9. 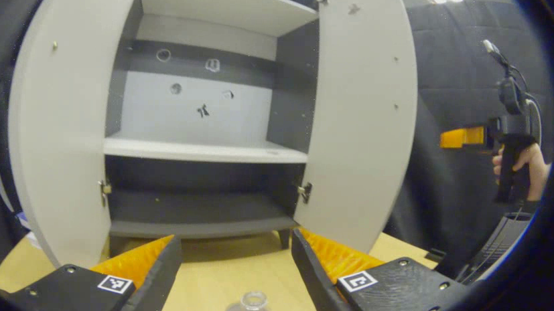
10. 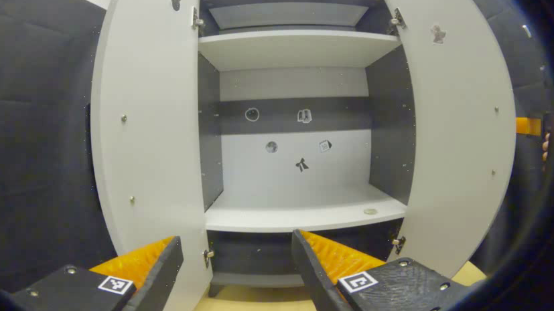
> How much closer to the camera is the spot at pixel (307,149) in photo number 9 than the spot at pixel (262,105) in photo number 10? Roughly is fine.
9 cm
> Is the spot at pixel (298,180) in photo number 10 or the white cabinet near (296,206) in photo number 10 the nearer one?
The white cabinet near (296,206) in photo number 10
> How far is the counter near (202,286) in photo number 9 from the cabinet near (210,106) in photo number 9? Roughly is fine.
~61 cm
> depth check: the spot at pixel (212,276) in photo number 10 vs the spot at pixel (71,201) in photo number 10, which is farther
The spot at pixel (71,201) in photo number 10
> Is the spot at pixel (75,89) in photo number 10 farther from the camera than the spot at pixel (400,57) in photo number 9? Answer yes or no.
Yes
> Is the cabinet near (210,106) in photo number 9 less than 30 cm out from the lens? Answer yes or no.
No
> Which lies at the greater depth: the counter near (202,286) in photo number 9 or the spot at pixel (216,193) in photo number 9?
The spot at pixel (216,193) in photo number 9
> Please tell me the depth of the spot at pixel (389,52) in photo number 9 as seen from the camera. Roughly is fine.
~33 cm
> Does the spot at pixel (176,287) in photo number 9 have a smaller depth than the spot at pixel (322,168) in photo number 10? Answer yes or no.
Yes
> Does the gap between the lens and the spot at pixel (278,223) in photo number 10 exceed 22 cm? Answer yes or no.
Yes
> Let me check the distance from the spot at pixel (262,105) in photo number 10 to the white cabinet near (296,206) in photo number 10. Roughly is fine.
~37 cm
